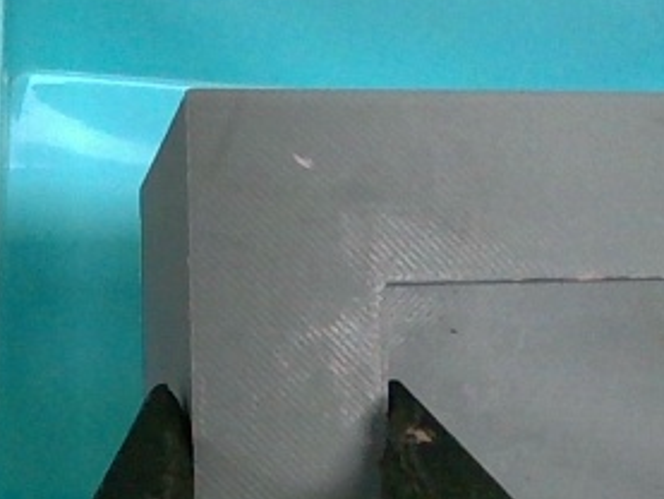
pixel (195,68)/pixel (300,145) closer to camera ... Pixel (300,145).
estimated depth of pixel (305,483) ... 0.092 meters.
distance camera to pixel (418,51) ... 0.360 meters.
